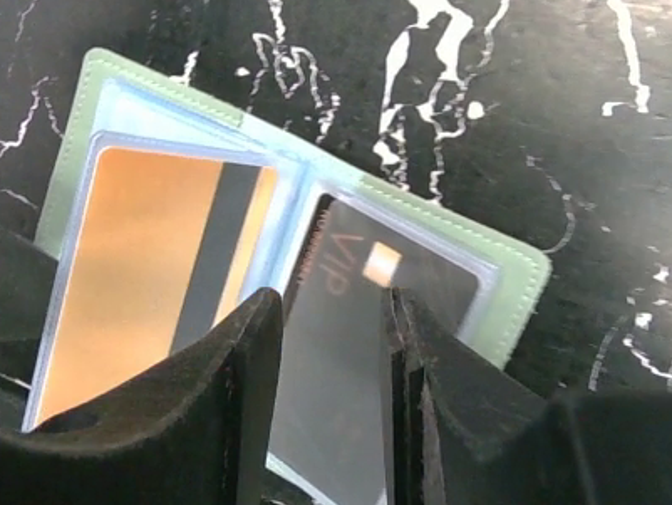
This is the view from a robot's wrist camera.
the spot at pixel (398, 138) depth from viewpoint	18.8 centimeters
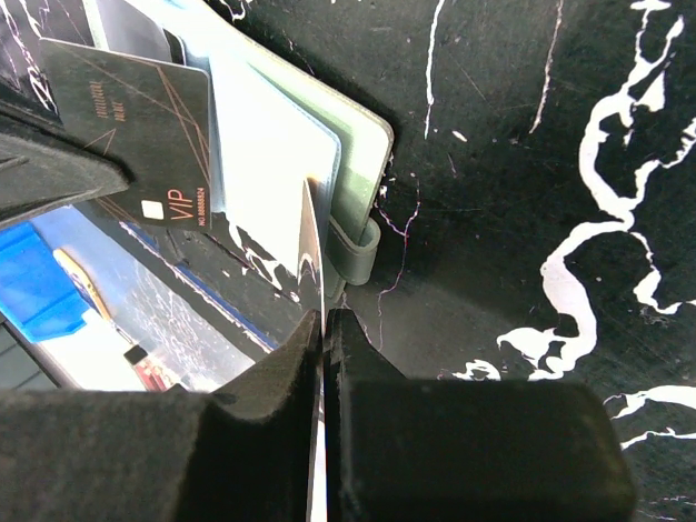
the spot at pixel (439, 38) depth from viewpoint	10.3 centimeters
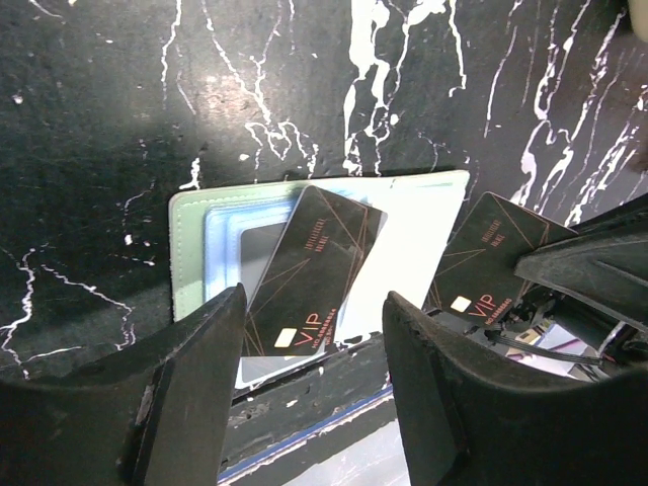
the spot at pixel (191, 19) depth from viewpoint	11.5 centimeters
